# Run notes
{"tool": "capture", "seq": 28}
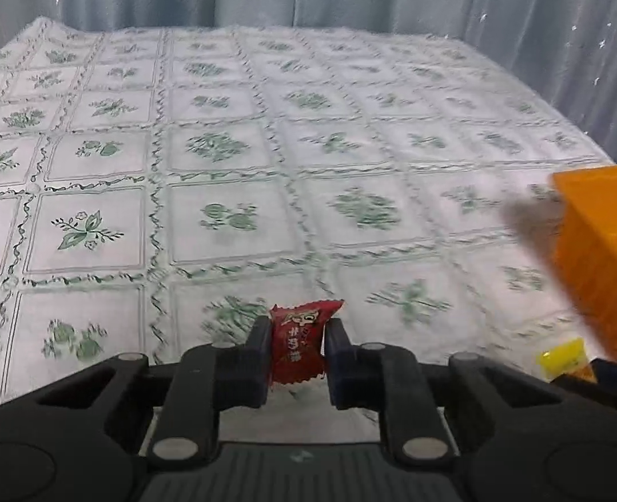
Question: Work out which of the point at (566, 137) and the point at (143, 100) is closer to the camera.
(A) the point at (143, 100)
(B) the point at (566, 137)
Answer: A

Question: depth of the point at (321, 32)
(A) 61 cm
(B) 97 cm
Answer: A

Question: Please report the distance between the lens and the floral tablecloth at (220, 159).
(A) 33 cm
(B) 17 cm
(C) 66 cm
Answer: A

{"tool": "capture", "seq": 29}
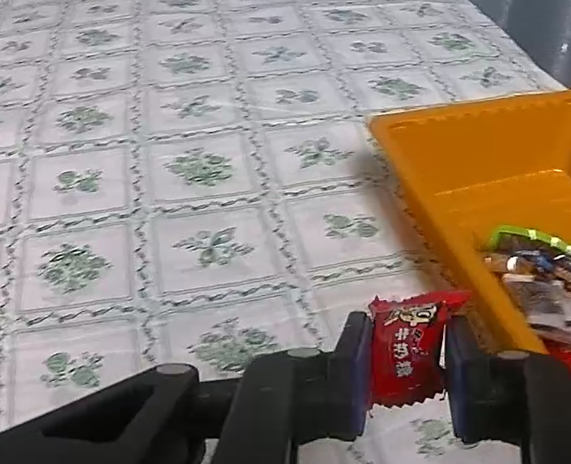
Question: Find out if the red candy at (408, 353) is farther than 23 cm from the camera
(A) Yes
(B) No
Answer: B

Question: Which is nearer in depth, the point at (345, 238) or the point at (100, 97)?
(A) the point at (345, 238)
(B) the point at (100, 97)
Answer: A

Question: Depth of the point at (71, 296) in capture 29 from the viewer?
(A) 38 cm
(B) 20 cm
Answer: A

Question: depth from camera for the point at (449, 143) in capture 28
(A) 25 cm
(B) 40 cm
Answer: B

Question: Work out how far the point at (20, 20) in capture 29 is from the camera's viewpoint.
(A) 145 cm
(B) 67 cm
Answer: B

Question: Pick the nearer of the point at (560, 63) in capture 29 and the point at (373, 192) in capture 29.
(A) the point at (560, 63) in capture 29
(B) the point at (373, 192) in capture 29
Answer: B

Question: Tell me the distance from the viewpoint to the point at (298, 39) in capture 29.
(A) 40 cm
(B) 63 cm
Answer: B

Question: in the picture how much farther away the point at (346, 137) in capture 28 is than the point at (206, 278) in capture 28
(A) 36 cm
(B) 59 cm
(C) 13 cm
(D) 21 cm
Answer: C

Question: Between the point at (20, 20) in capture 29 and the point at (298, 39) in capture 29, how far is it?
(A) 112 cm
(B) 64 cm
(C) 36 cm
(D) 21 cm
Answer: C

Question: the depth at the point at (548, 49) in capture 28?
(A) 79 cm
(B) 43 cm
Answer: A

